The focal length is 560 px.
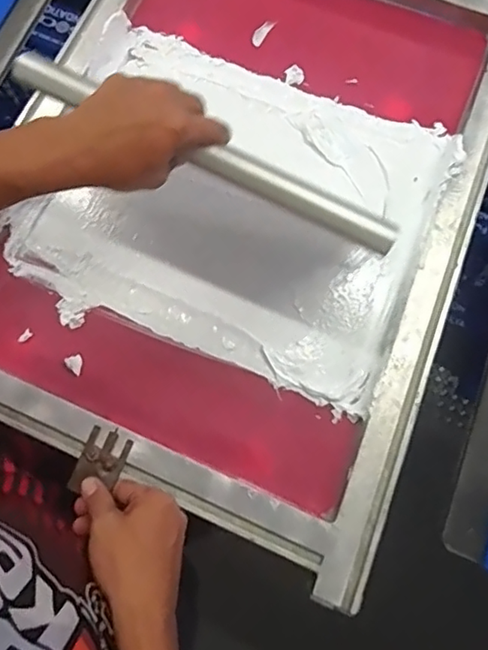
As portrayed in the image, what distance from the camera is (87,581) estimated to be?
0.435 m

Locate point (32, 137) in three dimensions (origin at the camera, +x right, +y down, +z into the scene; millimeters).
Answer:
(-142, -126, 360)

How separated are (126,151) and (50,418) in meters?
0.277

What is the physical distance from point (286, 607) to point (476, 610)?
456 millimetres

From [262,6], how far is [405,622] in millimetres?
1426

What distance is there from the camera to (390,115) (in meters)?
0.612

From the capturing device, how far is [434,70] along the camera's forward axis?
2.024 ft

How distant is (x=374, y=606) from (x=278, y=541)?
3.859 ft

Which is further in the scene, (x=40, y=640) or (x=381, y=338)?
(x=381, y=338)

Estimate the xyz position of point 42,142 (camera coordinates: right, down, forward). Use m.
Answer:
(-0.136, -0.123, 0.362)

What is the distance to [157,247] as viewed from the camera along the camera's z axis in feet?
1.899

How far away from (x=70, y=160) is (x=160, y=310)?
0.719 feet

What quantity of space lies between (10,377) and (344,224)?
343 millimetres

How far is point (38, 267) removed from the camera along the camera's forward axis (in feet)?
1.866

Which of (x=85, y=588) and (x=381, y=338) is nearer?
(x=85, y=588)

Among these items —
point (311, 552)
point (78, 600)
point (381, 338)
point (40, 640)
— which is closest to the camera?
point (40, 640)

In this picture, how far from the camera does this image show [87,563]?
45.0cm

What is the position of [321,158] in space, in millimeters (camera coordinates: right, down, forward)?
(83, -180, 586)

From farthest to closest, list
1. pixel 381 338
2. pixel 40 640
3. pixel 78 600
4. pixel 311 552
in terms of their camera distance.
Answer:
pixel 381 338 → pixel 311 552 → pixel 78 600 → pixel 40 640

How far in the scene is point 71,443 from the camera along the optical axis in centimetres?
51.9

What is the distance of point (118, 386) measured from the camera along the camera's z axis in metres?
0.553

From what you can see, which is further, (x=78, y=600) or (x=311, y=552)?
(x=311, y=552)

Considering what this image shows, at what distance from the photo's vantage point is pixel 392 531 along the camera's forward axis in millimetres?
1545
